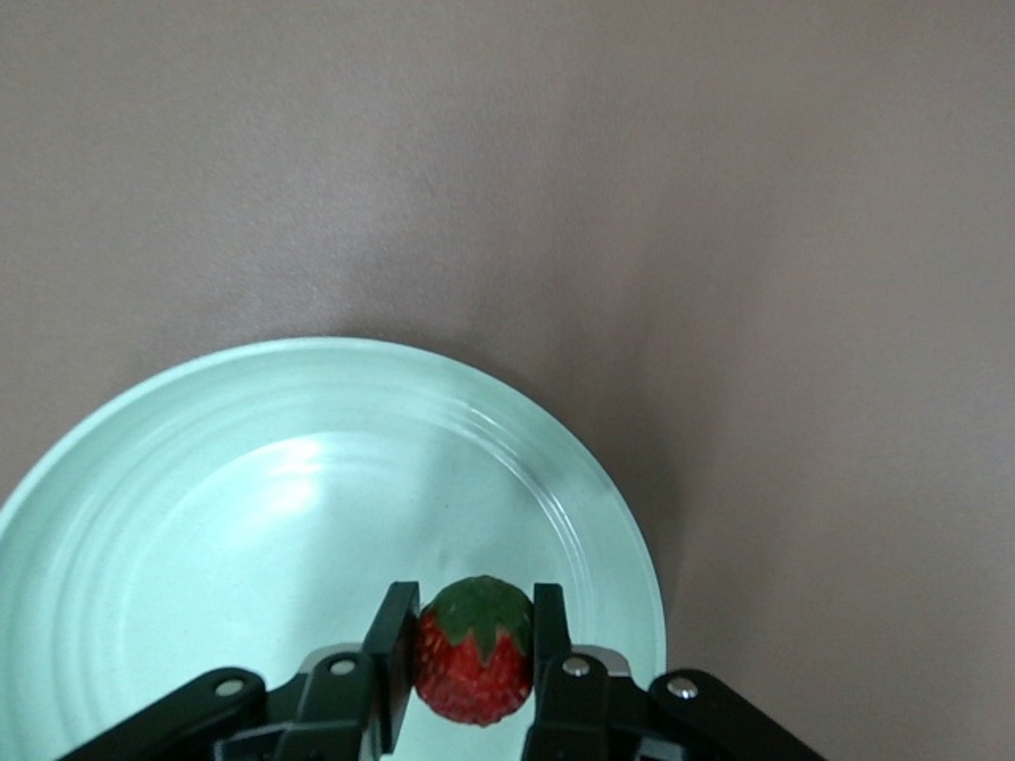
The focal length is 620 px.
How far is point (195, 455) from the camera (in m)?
0.18
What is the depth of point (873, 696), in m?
0.23
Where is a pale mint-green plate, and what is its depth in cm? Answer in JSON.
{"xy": [191, 523], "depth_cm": 18.3}
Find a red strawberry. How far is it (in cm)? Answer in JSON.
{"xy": [470, 682], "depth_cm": 13.8}
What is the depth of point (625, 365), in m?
0.20
